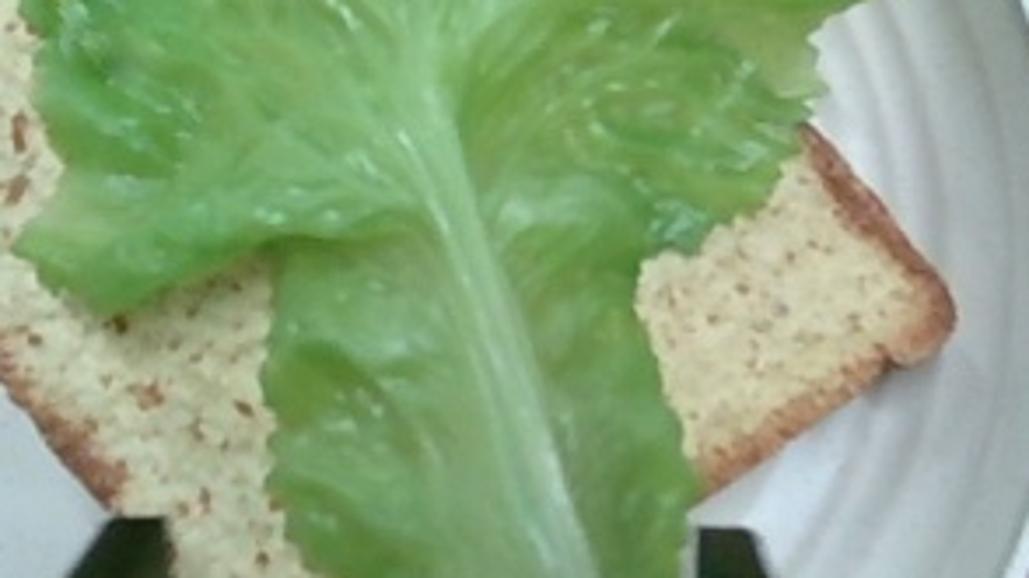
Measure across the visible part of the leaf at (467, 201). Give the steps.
Physical size ~ 9.4 cm
Opposite edges: (47, 201), (754, 201)
Size in pixels = 754 - 47 = 707 px
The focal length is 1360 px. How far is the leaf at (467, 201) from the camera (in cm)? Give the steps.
Distance from the camera = focal length * physical size / size in pixels = 1360 * 9.4 / 707 = 18.1 cm
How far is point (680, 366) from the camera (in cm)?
18.4
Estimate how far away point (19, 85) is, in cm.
18.3
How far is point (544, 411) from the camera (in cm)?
15.4
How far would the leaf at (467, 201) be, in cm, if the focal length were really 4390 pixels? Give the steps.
Distance from the camera = focal length * physical size / size in pixels = 4390 * 9.4 / 707 = 58.4 cm
